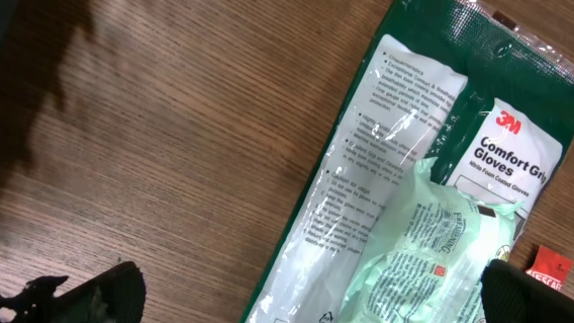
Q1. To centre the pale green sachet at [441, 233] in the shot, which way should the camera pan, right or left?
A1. right

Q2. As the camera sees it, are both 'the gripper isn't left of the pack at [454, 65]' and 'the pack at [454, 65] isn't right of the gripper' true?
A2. no

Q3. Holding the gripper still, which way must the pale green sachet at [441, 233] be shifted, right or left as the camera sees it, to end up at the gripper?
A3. left

